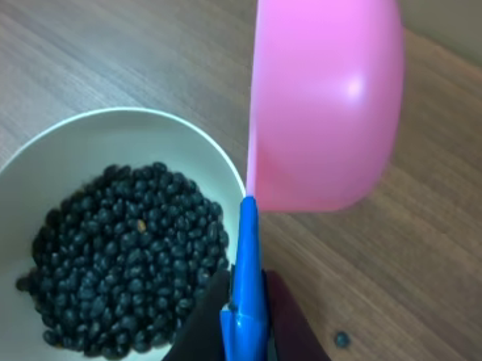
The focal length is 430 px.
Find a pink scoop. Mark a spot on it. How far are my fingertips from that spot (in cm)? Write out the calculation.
Where the fingertips would meet: pixel (248, 292), depth: about 9.5 cm
Pink scoop: pixel (327, 46), depth: about 10.3 cm
Ahead = object depth - fingertip depth = 10.3 - 9.5 = 0.8 cm
Right of the fingertips: about 1.9 cm
Down from the fingertips: about -5.6 cm
Straight-line distance = sqrt(ahead^2 + right^2 + down^2) = sqrt(0.8^2 + 1.9^2 + (-5.6)^2) = 6.0 cm
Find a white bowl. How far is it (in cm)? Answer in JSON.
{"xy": [135, 137], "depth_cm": 29.7}
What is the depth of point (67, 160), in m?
0.294
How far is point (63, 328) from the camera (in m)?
0.265
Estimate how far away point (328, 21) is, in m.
0.104
